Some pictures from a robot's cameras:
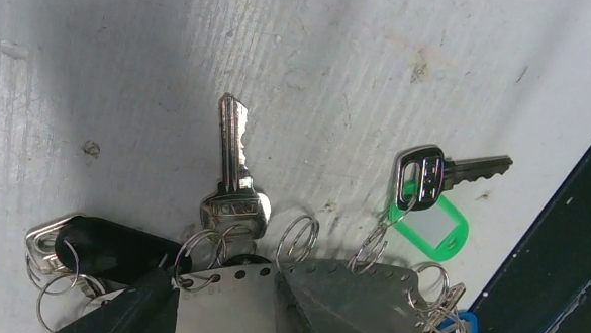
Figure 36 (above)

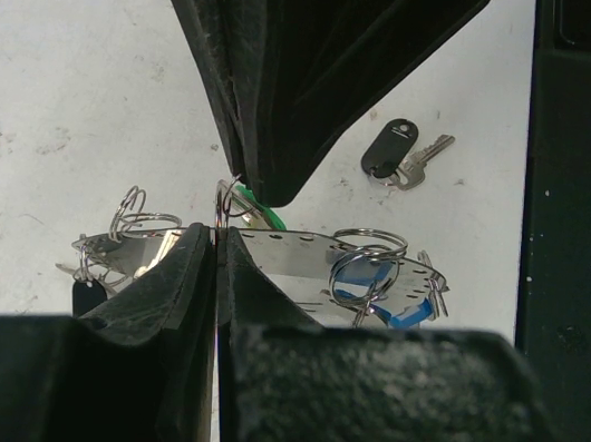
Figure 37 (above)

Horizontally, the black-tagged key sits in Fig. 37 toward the right.
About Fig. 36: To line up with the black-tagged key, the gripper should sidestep left.
